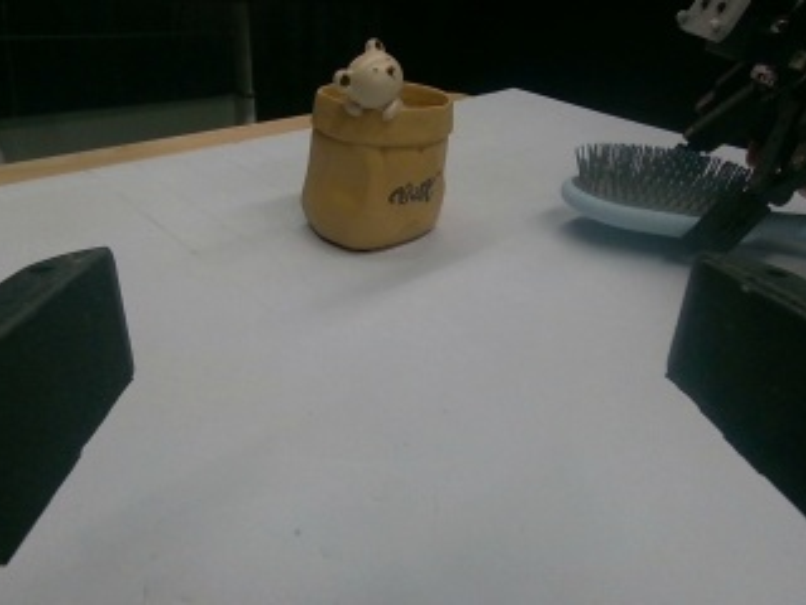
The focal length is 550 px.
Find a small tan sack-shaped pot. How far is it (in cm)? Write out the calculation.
Pixel: (376, 172)
Endpoints: (309, 158), (444, 174)
Size in the image = √((444 − 309)² + (174 − 158)²) = 136 px
Actual size ≈ 7.6 cm
Depth = focal length × actual size ÷ size in the image = 550 × 7.6 ÷ 136 = 30.7 cm
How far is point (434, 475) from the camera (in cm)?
17.9
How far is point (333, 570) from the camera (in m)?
0.149
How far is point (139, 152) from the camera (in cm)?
47.0
